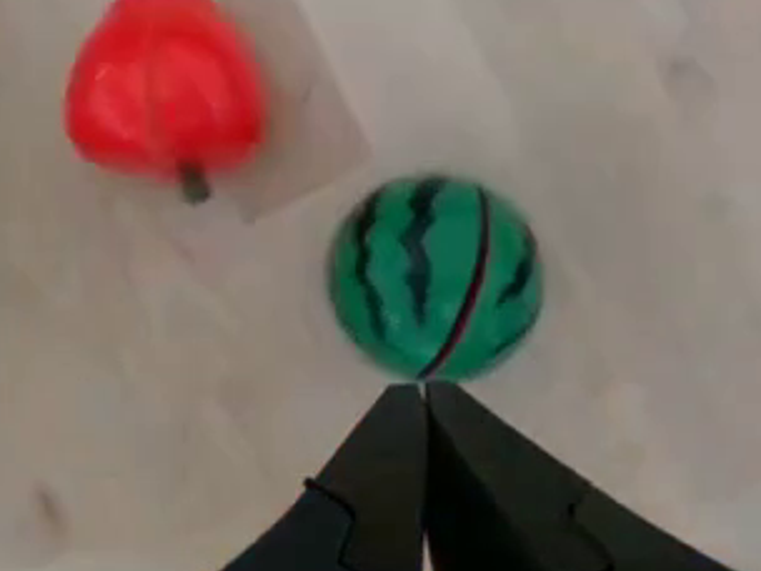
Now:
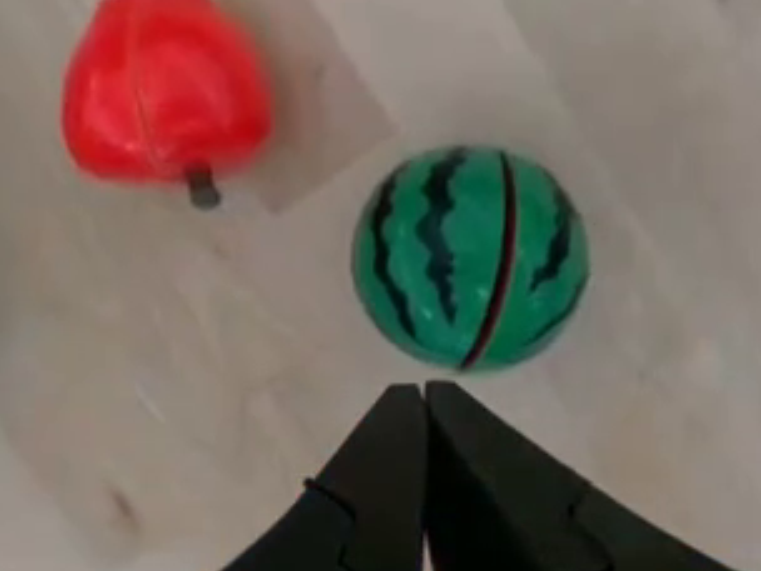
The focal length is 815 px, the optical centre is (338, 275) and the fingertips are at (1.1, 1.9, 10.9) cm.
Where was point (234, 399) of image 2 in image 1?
[181, 402]
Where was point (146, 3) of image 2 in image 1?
[160, 6]
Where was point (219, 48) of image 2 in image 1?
[222, 56]
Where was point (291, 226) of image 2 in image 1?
[262, 235]
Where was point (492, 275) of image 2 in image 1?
[464, 288]
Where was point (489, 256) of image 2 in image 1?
[462, 271]
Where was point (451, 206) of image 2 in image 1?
[432, 221]
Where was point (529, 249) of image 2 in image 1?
[498, 268]
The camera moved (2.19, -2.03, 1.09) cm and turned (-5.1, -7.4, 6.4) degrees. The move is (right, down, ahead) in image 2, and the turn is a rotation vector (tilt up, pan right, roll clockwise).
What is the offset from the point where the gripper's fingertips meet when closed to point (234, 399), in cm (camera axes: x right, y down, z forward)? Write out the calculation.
Match in image 1: (181, 402)
Lens distortion: small
Without the rotation = (181, 402) rotated by (5.1, 7.4, -6.4) degrees = (300, 338)
Parallax in x = 300 - 234 = 66 px
Pixels from centre = 300 - 338 = -38 px
Depth = (focal length × move right - pixels from centre × move ahead) / parallax = (815 × 2.19 - (-38) × 1.09) / 66 = (1784.85 - (-41.42)) / 66 = 1826.27 / 66 = 27.7 cm
Right of the camera = (x - centre x) × depth / focal length = (234 - 338) × 27.7 / 815 = -3.5 cm
Down from the camera = (y - centre y) × depth / focal length = (399 - 275) × 27.7 / 815 = 4.2 cm
From the fingertips = (right, down, depth) - fingertips = (-3.5, 4.2, 27.7) - (1.1, 1.9, 10.9) = (-4.6, 2.3, 16.8) cm
Would closing now pinch that exact spot? no
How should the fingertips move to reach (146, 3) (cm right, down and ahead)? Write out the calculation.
Match in image 1: (160, 6)
Lens distortion: small
Without the rotation = (160, 6) rotated by (5.1, 7.4, -6.4) degrees = (231, -54)
Parallax in x = 231 - 146 = 85 px
Pixels from centre = 231 - 338 = -107 px
Depth = (focal length × move right - pixels from centre × move ahead) / parallax = (815 × 2.19 - (-107) × 1.09) / 85 = (1784.85 - (-116.63)) / 85 = 1901.48 / 85 = 22.4 cm
Right of the camera = (x - centre x) × depth / focal length = (146 - 338) × 22.4 / 815 = -5.3 cm
Down from the camera = (y - centre y) × depth / focal length = (3 - 275) × 22.4 / 815 = -7.5 cm
From the fingertips = (right, down, depth) - fingertips = (-5.3, -7.5, 22.4) - (1.1, 1.9, 10.9) = (-6.4, -9.4, 11.5) cm
Would closing now pinch that exact spot? no
